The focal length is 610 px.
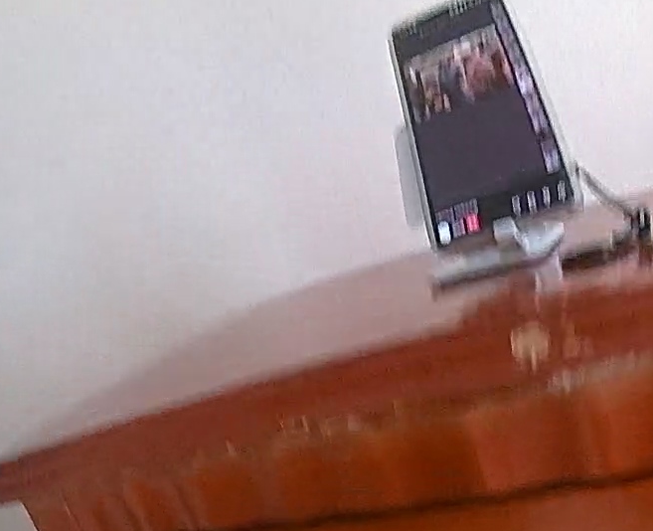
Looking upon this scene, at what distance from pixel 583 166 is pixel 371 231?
224 millimetres

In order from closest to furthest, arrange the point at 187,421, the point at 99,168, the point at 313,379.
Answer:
the point at 313,379
the point at 187,421
the point at 99,168

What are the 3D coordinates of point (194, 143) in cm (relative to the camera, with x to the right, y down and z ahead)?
(-15.3, -14.8, 70.0)

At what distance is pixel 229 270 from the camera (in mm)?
715

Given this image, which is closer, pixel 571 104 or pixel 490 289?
pixel 490 289

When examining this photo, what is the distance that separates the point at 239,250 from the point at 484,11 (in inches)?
17.22

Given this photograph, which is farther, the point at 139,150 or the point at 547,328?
the point at 139,150

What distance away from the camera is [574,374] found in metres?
0.162

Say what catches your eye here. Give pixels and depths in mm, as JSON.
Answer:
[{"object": "nightstand", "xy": [567, 500], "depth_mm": 199}]

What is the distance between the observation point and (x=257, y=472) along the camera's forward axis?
25.2cm

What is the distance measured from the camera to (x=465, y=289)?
10.37 inches

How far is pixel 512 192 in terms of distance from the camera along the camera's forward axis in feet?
0.933

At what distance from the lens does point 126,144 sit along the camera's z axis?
73.9 centimetres

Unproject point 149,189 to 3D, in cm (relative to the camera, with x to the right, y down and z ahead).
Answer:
(-21.6, -10.2, 73.7)

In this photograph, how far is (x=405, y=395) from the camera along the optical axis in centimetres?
18.8

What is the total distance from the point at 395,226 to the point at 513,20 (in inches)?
12.77

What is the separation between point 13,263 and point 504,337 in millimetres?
879

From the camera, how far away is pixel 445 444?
214 mm
